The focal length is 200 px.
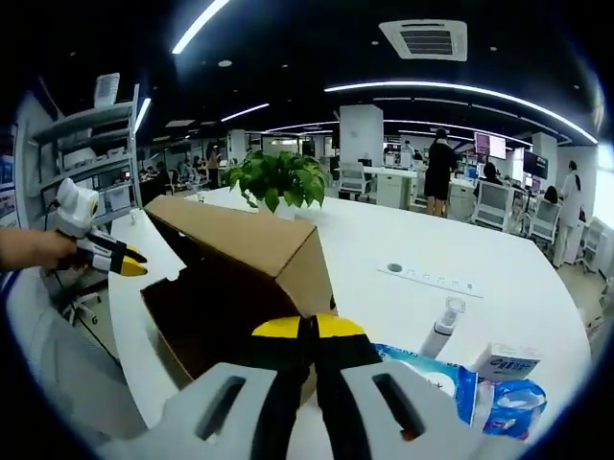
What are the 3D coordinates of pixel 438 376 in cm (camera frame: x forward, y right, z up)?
(16.0, 16.6, -19.0)

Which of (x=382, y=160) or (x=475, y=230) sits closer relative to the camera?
(x=475, y=230)

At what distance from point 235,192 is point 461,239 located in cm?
153.6

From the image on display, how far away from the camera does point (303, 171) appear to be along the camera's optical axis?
65.4 cm

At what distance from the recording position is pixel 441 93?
3.158 m

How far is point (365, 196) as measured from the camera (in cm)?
341.2

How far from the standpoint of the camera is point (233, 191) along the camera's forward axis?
158.5cm

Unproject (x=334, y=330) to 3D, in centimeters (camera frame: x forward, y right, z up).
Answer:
(8.8, 1.3, -5.0)

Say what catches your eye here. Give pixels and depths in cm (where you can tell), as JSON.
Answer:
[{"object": "box", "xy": [240, 240]}, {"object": "power strip", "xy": [426, 278], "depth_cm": 42.5}, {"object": "white bottle", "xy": [441, 329], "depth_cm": 18.6}, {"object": "small carton", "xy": [504, 360]}]

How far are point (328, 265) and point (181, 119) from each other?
640.6cm

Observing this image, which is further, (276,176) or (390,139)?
(390,139)

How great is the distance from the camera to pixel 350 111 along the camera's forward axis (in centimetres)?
500.9

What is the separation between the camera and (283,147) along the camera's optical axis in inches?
222.04

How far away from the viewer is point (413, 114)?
187.34 inches

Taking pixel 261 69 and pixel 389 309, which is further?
pixel 261 69

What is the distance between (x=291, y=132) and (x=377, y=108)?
8.674ft

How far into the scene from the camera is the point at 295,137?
5616mm

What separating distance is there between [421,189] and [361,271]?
9.077 feet
